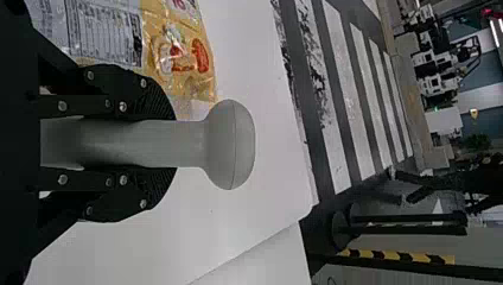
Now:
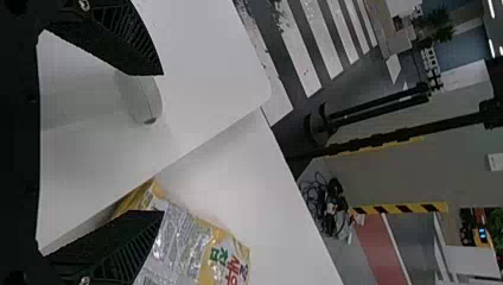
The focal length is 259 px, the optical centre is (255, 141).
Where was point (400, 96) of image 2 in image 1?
[433, 219]
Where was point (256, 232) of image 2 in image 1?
out of view
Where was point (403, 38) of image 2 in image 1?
[440, 154]
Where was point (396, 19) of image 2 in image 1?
[434, 135]
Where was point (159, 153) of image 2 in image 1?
[204, 257]
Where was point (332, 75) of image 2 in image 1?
[364, 176]
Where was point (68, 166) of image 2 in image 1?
[131, 259]
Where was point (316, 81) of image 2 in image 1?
[346, 179]
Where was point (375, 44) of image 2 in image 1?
[410, 155]
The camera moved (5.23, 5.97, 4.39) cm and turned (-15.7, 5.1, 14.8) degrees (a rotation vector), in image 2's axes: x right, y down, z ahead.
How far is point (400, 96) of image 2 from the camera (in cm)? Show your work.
Same point in image 1: (433, 219)
Lens distortion: small
With the camera's turn undone = (433, 219) rotated by (15.7, -5.1, -14.8) degrees = (402, 103)
Parallax in y = 103 − 96 = 7 px, too small to triangulate
Depth ≈ 222.2 cm
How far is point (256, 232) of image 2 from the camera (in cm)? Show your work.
Same point in image 1: out of view, so can't triangulate
Depth ≈ 49.5 cm
